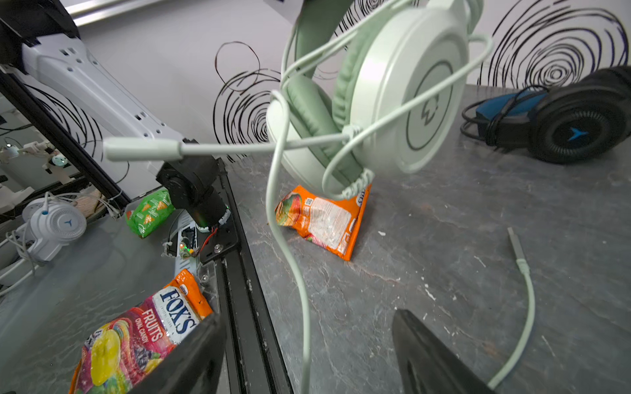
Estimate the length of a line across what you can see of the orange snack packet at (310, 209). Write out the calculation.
True span: about 13.5 cm
Endpoints: (281, 201), (360, 223)
Span in the image = sqrt((360 - 281)^2 + (223 - 201)^2) = 82 px
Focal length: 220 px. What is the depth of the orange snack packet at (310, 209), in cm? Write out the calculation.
Distance = focal length * true span / span in the image = 220 * 13.5 / 82 = 36.2 cm
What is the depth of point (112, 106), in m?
0.321
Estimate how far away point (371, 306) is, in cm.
25.5
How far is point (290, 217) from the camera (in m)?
0.356
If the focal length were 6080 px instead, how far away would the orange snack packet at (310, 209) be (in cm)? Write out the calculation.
Distance = focal length * true span / span in the image = 6080 * 13.5 / 82 = 1001.0 cm
